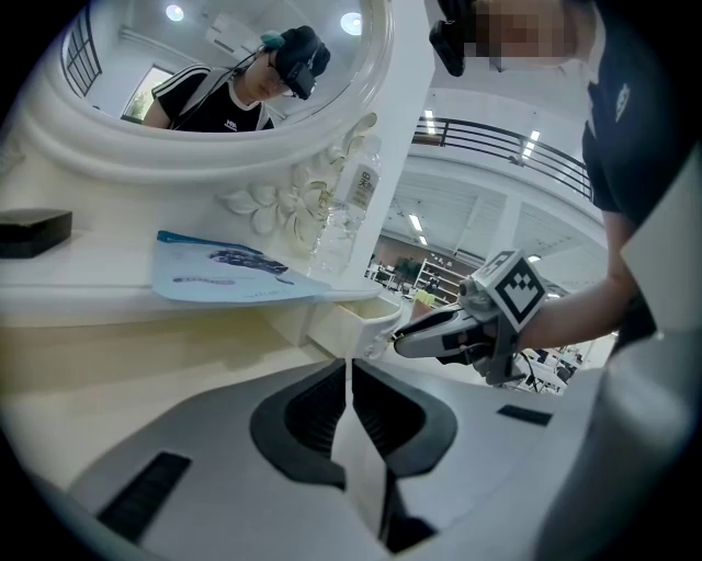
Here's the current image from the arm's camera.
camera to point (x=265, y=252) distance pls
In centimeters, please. 22.0 cm
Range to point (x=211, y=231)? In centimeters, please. 15.1 cm
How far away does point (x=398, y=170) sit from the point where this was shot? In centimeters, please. 55.0 cm
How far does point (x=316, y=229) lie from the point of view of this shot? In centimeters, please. 24.6 cm
